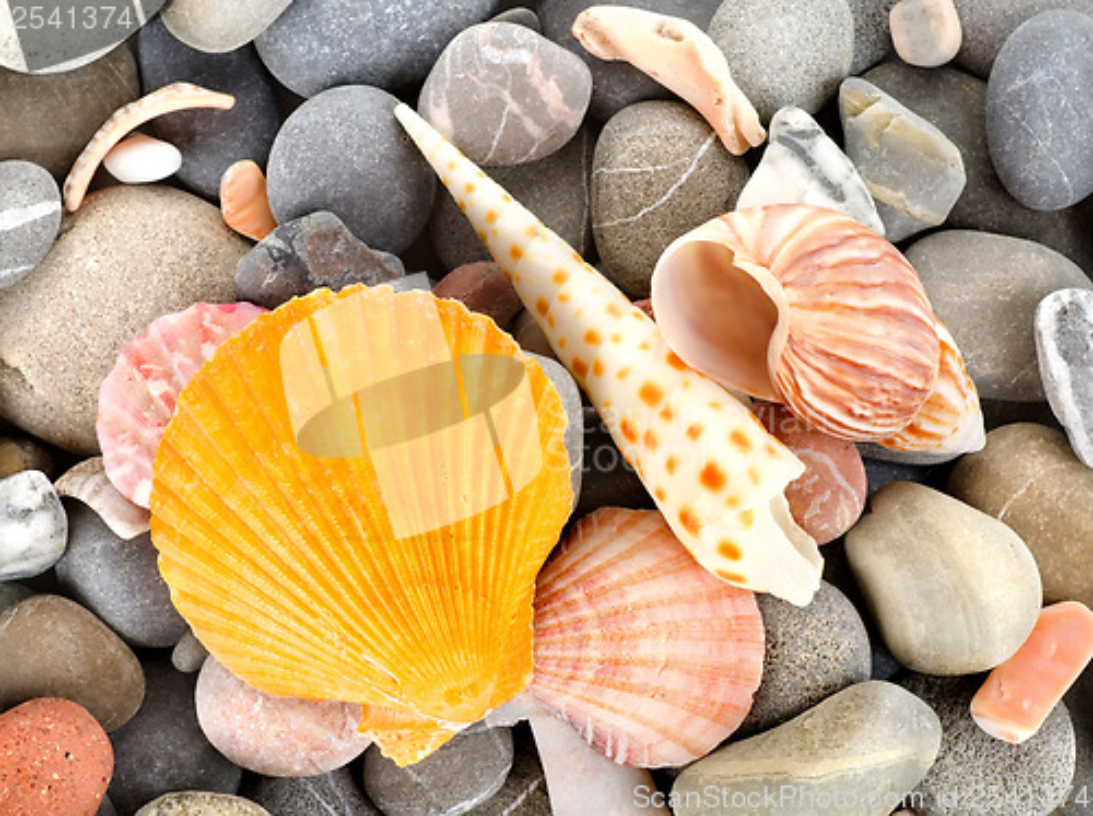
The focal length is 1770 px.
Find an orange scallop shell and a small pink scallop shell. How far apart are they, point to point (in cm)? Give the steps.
Orange scallop shell: pixel (366, 506), depth ≈ 26.0 cm
Small pink scallop shell: pixel (643, 642), depth ≈ 28.1 cm
Offset across the image ≈ 4.8 cm
Depth offset = 28.1 - 26.0 = 2.1 cm
Straight-line distance = √(offset across the image² + depth offset²) = √(4.8² + 2.1²) = 5.2 cm
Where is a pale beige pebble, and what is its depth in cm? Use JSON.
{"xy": [143, 160], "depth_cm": 29.8}
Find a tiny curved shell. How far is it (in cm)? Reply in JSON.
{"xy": [803, 316], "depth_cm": 26.2}
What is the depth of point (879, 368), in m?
0.265
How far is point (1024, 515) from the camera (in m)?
0.297
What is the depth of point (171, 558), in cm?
27.0
